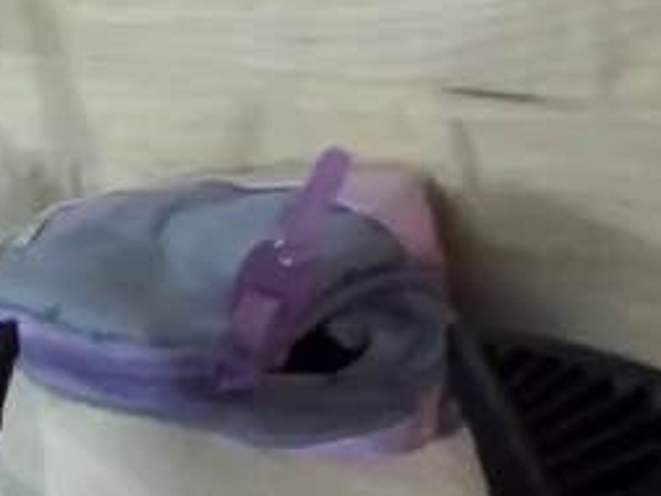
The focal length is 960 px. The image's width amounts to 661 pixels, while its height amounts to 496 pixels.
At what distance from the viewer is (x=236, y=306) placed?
0.215m

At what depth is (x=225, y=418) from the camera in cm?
21.8

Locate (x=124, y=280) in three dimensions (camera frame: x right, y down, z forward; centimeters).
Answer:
(-5.2, 0.8, 23.5)

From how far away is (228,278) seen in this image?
0.227 meters

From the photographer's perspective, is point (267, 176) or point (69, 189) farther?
point (69, 189)

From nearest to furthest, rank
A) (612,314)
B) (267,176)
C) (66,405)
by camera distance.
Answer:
(612,314) < (267,176) < (66,405)

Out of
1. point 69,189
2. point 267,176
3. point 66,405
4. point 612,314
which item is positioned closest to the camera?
point 612,314

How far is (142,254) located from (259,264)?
3.9 centimetres

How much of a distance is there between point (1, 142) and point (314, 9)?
227 millimetres

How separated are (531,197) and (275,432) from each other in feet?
0.294

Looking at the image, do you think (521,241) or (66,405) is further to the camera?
(66,405)

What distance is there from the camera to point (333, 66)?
0.293 metres

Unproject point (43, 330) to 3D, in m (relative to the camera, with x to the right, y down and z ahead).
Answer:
(-0.071, 0.020, 0.231)

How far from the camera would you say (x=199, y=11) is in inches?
13.14

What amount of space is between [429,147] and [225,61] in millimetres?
91

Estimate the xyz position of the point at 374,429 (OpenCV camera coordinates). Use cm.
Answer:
(1.1, 4.5, 24.0)

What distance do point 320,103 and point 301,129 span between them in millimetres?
12

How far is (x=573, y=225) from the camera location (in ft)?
0.806

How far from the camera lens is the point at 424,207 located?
26.4cm

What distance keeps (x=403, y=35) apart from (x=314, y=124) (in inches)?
1.74

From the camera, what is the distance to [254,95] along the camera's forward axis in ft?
1.052

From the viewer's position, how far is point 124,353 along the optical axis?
21.5 cm
